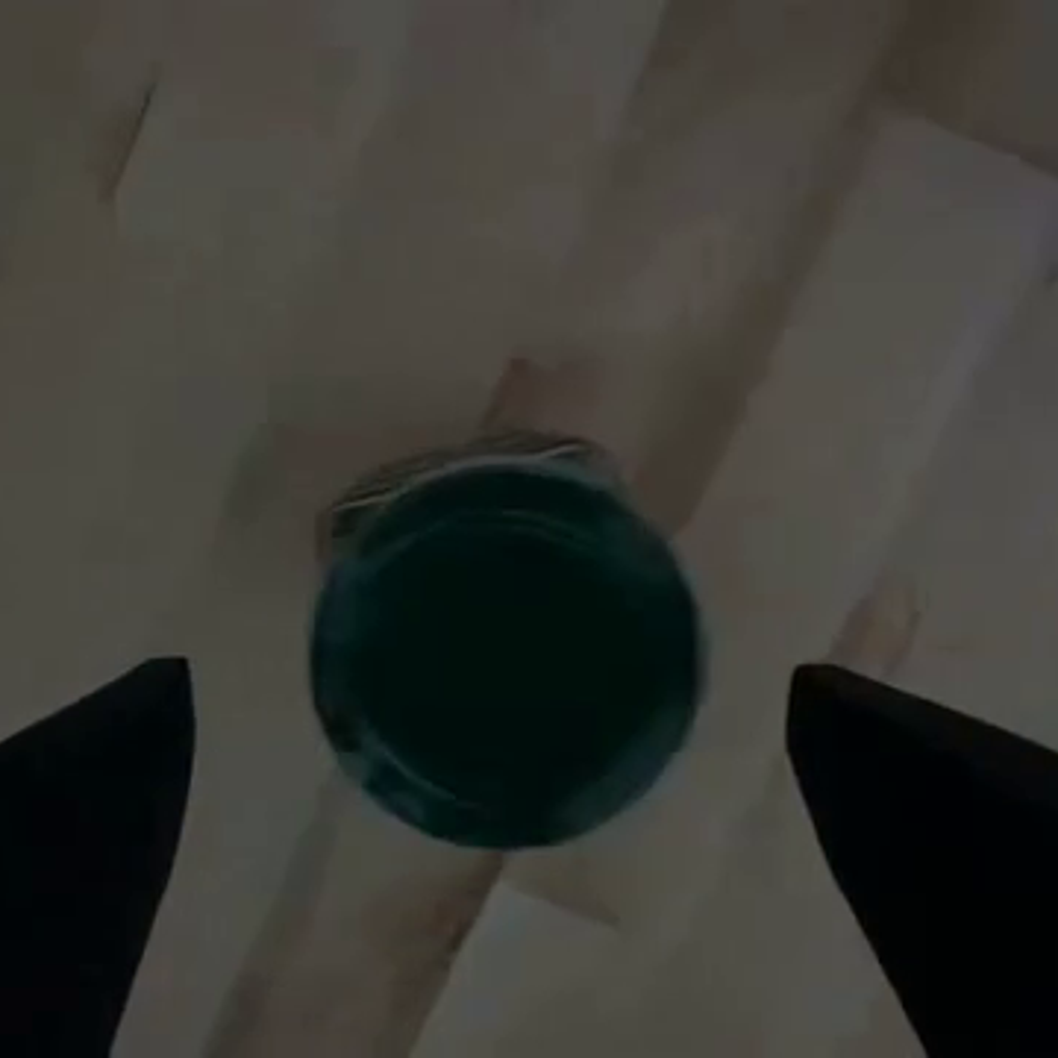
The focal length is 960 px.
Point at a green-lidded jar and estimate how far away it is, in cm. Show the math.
Location: (504, 633)
Endpoints: (316, 697), (690, 595)
Apparent size = sqrt((690 - 316)^2 + (697 - 595)^2) = 388 px
True size ≈ 4.4 cm
Depth = focal length * true size / apparent size = 960 * 4.4 / 388 = 10.9 cm
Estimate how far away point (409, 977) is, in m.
0.23
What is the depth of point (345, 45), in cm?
20.1
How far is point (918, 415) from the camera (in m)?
0.21
